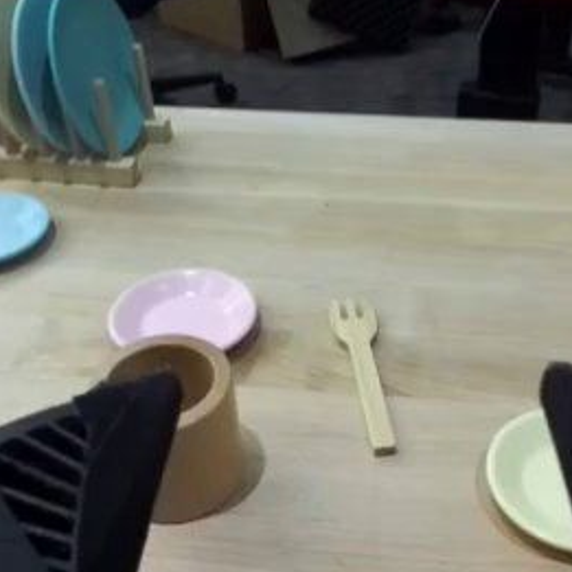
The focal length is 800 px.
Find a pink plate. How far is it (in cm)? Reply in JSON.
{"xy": [182, 301], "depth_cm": 45.0}
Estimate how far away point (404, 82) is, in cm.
278.1
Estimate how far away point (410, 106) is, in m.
2.630
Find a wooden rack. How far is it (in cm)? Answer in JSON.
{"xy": [36, 163], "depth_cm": 55.3}
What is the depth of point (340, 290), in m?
0.469
